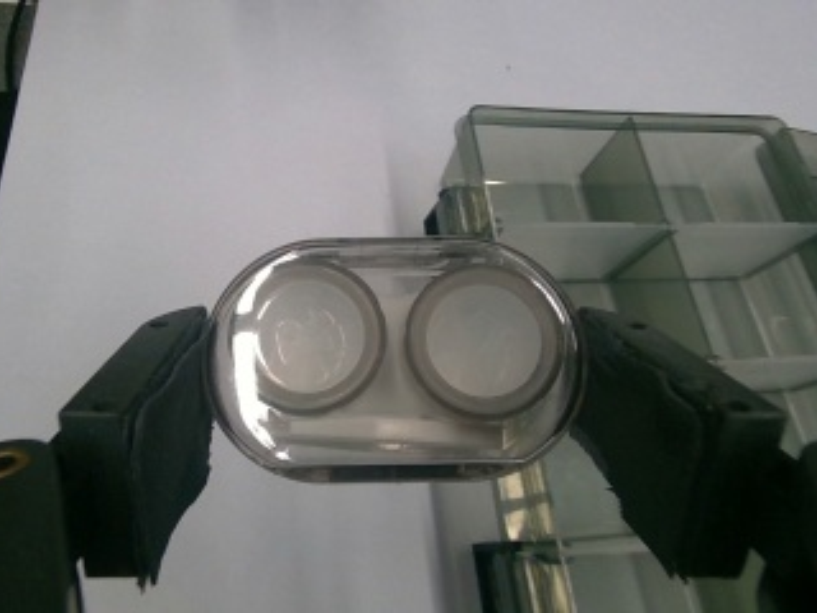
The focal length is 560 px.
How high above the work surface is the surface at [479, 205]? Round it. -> 0.04 metres
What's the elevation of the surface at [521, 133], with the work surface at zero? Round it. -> 0.03 metres
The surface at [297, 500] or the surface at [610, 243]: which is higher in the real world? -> the surface at [610, 243]
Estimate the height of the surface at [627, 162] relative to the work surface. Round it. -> 0.03 metres
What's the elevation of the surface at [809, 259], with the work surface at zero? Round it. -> 0.03 metres
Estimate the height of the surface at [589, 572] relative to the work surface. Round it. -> 0.00 metres
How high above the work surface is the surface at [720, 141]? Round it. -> 0.03 metres
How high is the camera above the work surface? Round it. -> 0.19 metres
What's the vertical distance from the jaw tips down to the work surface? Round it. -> 0.08 metres
